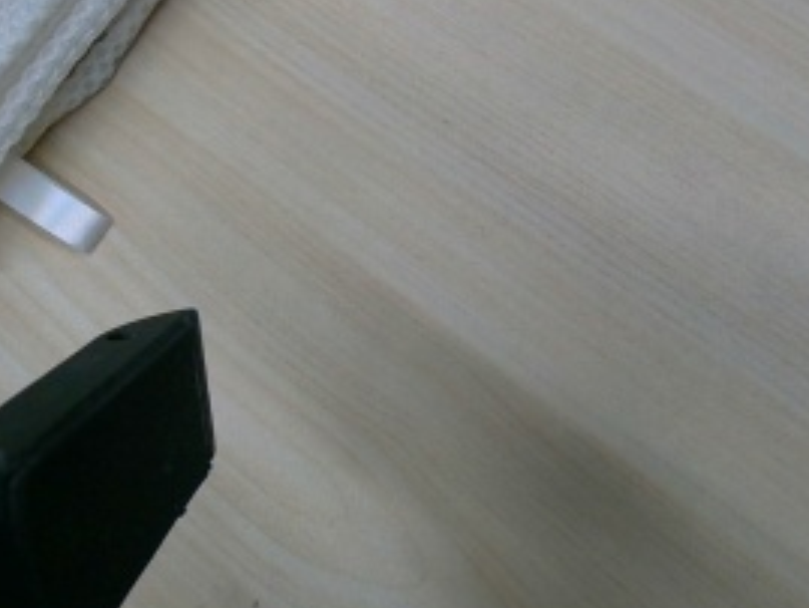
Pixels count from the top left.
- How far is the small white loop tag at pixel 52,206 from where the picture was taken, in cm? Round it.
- 16 cm
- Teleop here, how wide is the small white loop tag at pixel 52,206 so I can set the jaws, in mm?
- 13 mm
